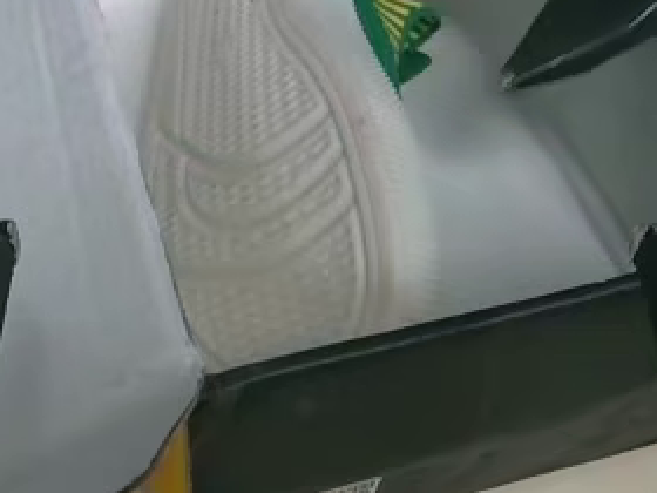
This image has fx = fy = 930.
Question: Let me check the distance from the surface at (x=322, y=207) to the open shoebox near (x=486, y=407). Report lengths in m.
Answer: 0.077

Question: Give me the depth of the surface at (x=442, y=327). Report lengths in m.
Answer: 0.146

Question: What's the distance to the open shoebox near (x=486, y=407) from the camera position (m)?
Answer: 0.171

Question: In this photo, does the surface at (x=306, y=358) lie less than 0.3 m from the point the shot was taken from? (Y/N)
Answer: Y

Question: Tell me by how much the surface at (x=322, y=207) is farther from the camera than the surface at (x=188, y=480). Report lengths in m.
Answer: 0.078

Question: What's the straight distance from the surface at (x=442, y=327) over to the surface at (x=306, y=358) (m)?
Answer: 0.022

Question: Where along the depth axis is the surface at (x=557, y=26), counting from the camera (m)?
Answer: 0.209

